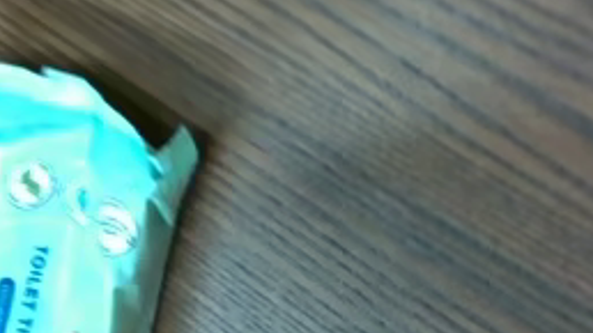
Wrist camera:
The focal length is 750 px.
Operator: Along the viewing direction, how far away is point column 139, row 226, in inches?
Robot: 6.8
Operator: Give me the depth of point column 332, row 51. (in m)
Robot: 0.182
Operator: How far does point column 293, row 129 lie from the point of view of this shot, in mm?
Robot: 188
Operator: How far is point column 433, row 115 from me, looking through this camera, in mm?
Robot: 180
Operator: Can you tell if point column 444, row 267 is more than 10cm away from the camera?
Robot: Yes
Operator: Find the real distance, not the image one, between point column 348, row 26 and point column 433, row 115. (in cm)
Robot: 2.8
